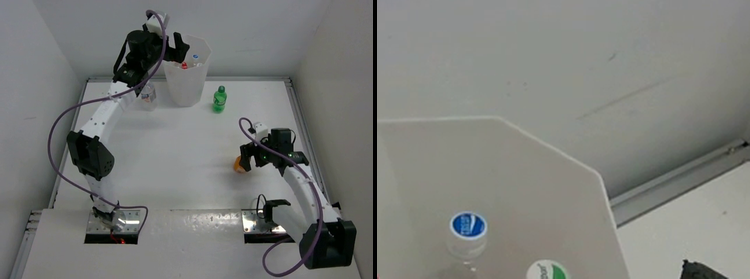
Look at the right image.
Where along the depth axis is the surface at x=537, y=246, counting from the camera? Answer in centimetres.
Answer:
40.9 centimetres
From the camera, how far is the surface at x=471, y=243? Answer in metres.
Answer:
0.396 metres
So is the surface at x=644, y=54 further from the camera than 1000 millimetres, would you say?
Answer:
no
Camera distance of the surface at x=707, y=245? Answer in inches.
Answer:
27.1 inches
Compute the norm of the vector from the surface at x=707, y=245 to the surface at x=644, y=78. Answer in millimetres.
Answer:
229 millimetres
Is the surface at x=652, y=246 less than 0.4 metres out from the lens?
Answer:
no
